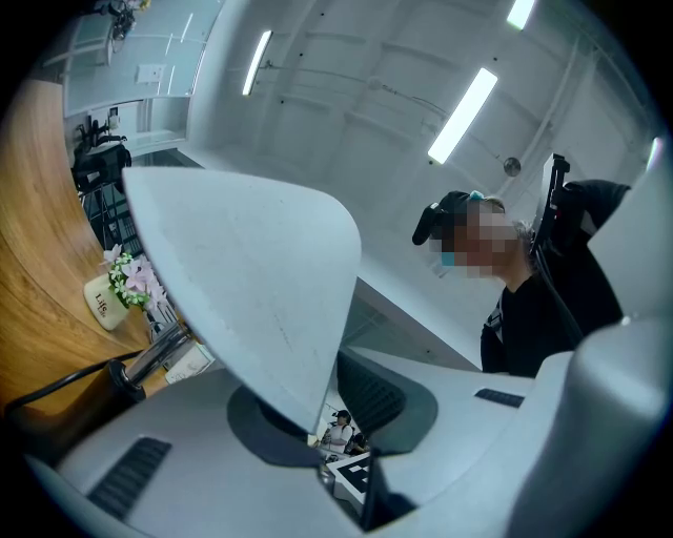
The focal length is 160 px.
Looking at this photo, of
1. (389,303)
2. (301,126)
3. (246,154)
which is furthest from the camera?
(246,154)

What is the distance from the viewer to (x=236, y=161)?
7.405 feet

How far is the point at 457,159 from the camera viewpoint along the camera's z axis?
155.2 centimetres

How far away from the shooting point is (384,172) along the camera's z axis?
7.048ft

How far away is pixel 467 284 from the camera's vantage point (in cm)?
204.5

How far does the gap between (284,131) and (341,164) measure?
137.7cm

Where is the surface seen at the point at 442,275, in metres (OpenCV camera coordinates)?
(1.637, 0.108, 2.164)

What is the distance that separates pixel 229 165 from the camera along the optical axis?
6.837 ft

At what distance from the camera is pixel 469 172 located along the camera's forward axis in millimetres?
1549

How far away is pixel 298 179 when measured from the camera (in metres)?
2.53

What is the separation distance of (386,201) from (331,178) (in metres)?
1.03

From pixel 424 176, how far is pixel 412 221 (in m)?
0.69

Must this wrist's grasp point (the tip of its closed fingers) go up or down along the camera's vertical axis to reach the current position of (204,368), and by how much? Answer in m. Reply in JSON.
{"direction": "down", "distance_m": 0.286}

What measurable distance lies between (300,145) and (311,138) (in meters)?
0.27

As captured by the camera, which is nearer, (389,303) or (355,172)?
(389,303)

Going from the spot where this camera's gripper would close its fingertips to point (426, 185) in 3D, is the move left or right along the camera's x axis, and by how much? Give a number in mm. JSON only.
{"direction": "right", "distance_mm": 1303}

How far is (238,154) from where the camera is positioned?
250.1 cm

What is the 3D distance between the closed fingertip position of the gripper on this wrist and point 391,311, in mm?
1532

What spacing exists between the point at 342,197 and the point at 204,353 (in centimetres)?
271.8

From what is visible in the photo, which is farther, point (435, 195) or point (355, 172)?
point (355, 172)

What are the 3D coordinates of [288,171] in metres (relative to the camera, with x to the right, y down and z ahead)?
(-0.868, -1.815, 2.631)

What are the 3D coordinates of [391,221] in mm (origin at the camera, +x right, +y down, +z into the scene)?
(913, -773, 2430)

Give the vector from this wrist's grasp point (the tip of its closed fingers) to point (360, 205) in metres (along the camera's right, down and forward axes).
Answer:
(0.413, -1.128, 2.447)

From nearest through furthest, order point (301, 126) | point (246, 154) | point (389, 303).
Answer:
point (389, 303), point (301, 126), point (246, 154)

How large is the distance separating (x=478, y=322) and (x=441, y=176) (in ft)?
7.38

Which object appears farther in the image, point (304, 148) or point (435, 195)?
point (304, 148)

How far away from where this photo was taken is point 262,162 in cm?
258.1
